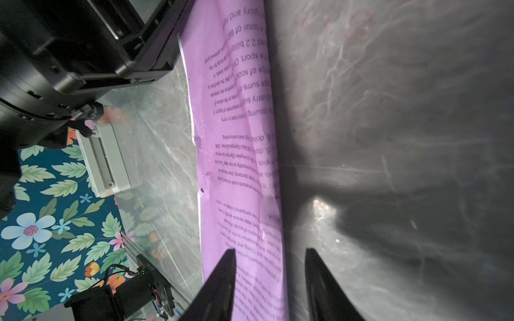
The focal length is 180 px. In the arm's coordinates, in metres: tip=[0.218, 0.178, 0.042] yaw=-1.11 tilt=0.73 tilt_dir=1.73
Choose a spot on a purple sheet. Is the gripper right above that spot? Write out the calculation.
Purple sheet: at (243, 110)
Where the gripper would land: (300, 225)
Offset right in the picture: about -0.037 m
Offset up in the picture: about 0.070 m
Picture right, in the arm's axes = (cos(yaw), sin(yaw)) = (cos(-1.11), sin(-1.11)) = (0.445, -0.896)
Picture up, in the arm's axes = (-sin(yaw), cos(yaw)) = (0.896, 0.445)
Move = offset right * picture right + offset up * picture up = -0.037 * (0.445, -0.896) + 0.070 * (0.896, 0.445) = (0.046, 0.064) m
Goal = tip + move = (0.218, 0.178) + (0.046, 0.064) = (0.264, 0.242) m
Distance to move = sqrt(0.046^2 + 0.064^2) = 0.079 m
Lined up (within 0.02 m)? 0.079 >= 0.02, so no
